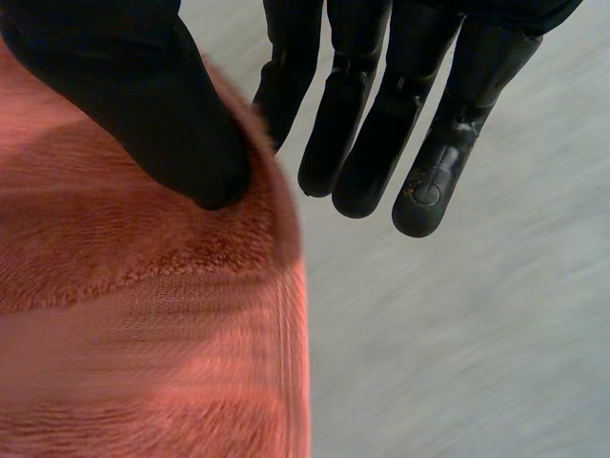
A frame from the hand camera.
Tell me the distance from the viewpoint to the spot at pixel [337, 426]. Answer in a sentence. The spot at pixel [337, 426] sits 54 cm from the camera.
Tell me the distance from the viewpoint to the spot at pixel [494, 164]. Answer in a sentence. The spot at pixel [494, 164] sits 49 cm from the camera.
Tell me the distance from the viewpoint to the spot at pixel [595, 286]. Answer in a sentence. The spot at pixel [595, 286] sits 48 cm from the camera.
